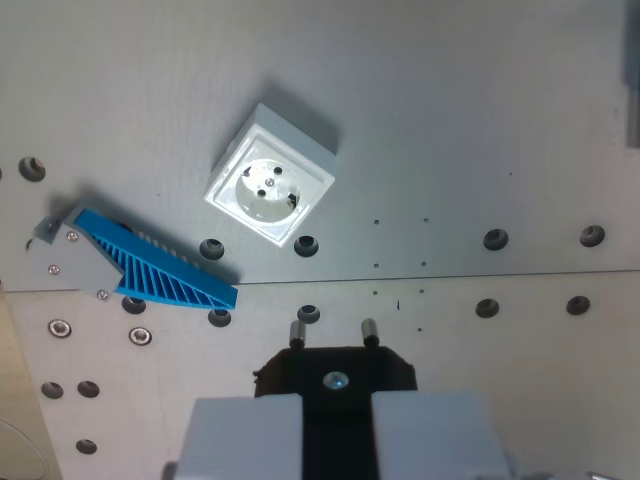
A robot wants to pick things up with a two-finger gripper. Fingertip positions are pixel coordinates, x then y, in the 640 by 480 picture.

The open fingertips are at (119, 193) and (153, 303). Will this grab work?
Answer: Yes

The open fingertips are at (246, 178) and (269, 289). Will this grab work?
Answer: No

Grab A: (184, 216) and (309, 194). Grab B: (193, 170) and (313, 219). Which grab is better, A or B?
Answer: B

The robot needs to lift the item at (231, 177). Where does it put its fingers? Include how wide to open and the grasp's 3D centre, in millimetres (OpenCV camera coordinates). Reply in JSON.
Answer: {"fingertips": [[215, 136], [321, 206]], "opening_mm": 81, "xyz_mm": [-33, -55, 403]}

